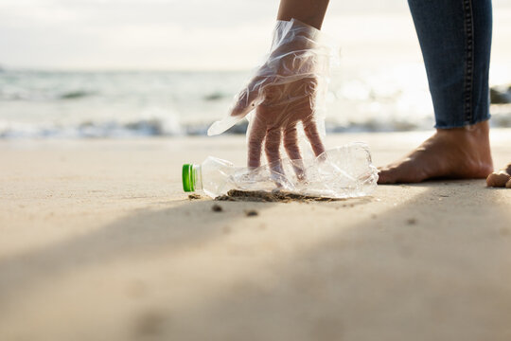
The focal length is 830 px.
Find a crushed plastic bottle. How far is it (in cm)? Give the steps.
Location: (290, 174)
Endpoints: (183, 180), (376, 170)
Size in the image = sqrt((376 - 183)^2 + (180 - 170)^2) = 193 px
Actual size: about 21.1 cm
Distance from the camera = focal length * actual size / size in the image = 830 * 21.1 / 193 = 90.7 cm
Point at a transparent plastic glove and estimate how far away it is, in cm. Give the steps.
Location: (284, 97)
Endpoints: (255, 167), (308, 26)
Size in the image = sqrt((308 - 255)^2 + (167 - 26)^2) = 151 px
Actual size: about 15.9 cm
Distance from the camera = focal length * actual size / size in the image = 830 * 15.9 / 151 = 87.4 cm
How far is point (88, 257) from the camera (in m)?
0.622
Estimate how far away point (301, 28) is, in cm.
88.5
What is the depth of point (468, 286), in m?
0.583
